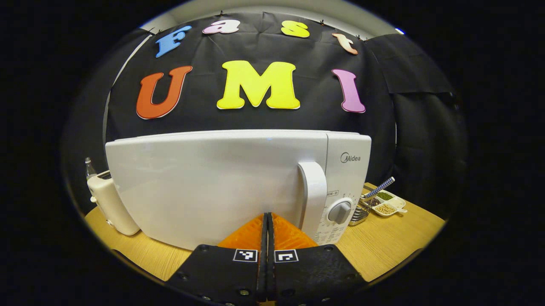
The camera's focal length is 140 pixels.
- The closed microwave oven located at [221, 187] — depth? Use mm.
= 126
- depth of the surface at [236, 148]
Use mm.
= 120
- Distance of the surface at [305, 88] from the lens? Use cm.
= 52.1
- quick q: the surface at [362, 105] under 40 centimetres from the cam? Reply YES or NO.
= NO
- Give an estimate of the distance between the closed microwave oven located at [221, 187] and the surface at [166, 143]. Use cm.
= 7.8
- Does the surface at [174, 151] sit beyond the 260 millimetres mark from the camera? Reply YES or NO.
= NO
